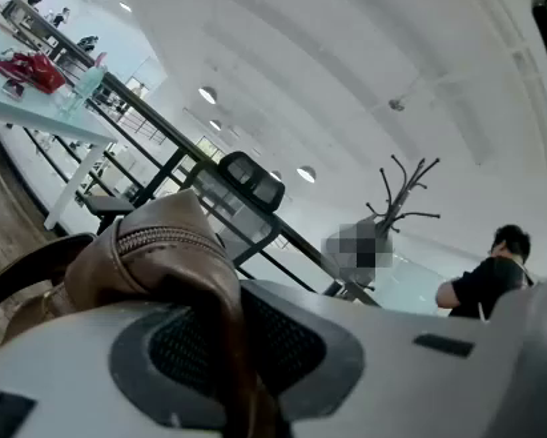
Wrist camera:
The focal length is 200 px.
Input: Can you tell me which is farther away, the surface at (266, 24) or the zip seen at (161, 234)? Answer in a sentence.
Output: That would be the surface at (266, 24).
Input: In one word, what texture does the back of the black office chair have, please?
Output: Mesh
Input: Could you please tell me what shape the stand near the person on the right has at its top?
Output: Branching, like a bare tree
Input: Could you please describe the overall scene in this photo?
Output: This is a tilted view of a bright indoor space with a white ceiling, hanging lamps and dark railings. A brown bag sits close to the camera on a pale surface, with a black mesh-backed chair behind it. A dark-haired person in a dark top is on the right, near a branching stand.
